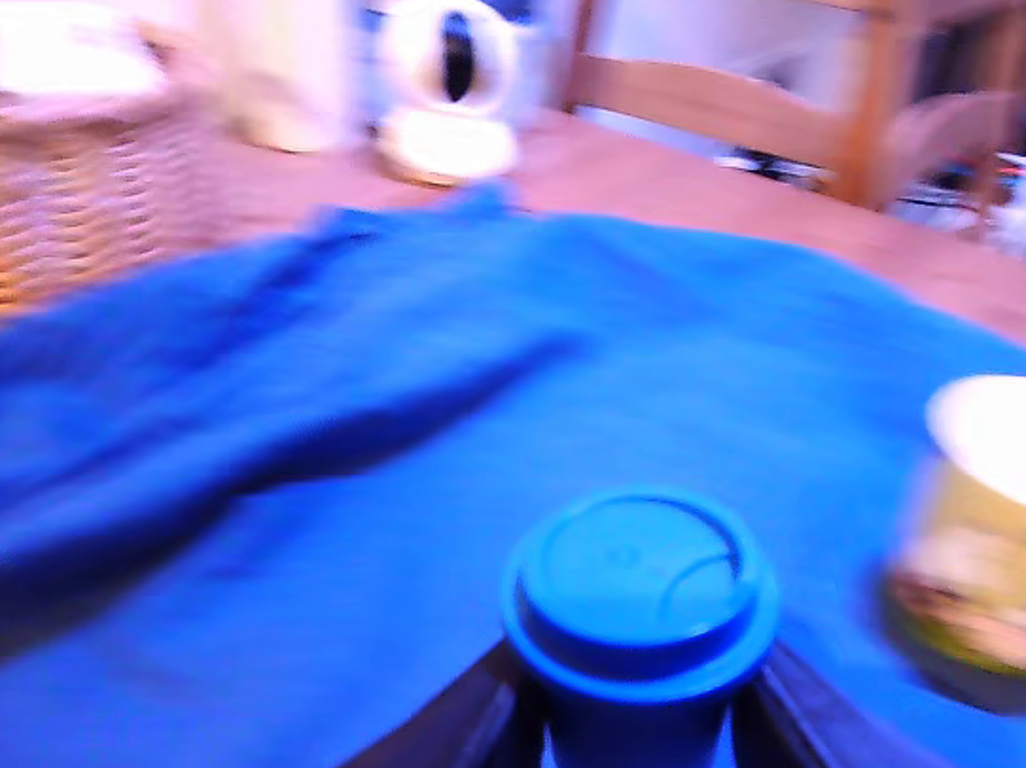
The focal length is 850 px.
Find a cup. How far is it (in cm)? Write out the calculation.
Pixel: (640, 596)
Edge pixels: (545, 689), (777, 600)
Apparent size = √((777 − 545)² + (689 − 600)²) = 248 px
True size ≈ 3.0 cm
Distance from the camera = focal length × true size ÷ apparent size = 850 × 3.0 ÷ 248 = 10.3 cm
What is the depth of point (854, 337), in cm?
44.7
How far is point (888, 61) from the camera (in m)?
0.638
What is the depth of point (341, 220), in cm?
47.5
